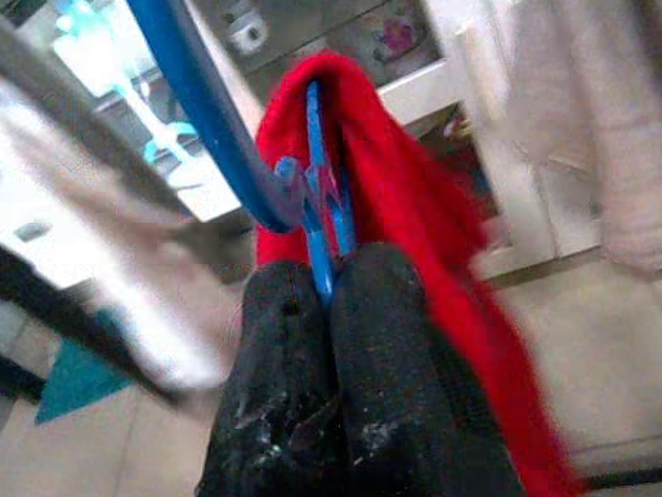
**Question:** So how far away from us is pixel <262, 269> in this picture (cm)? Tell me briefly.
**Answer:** In this image, the depth of pixel <262, 269> is roughly 8.8cm.

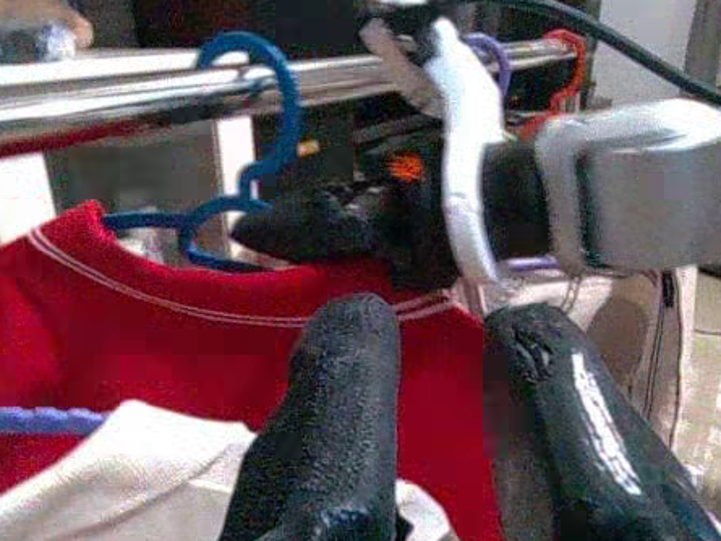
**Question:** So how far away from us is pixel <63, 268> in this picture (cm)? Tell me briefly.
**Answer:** In this image, the depth of pixel <63, 268> is roughly 30.6cm.

